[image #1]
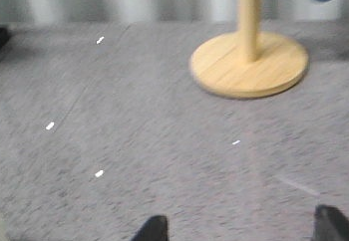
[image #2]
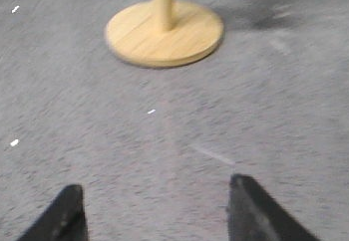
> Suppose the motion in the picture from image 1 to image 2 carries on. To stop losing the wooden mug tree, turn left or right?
Left
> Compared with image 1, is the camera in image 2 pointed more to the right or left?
Right
